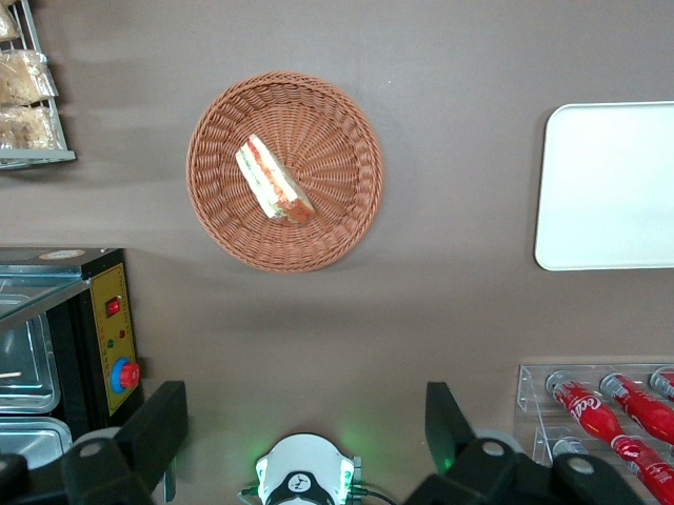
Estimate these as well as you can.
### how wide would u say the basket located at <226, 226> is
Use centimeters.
29.2 cm

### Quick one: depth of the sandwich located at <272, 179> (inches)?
22.2 in

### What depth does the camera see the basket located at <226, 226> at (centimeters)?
64.9 cm

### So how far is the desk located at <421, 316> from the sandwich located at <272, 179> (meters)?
0.350 m

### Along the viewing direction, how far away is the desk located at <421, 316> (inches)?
28.1 in

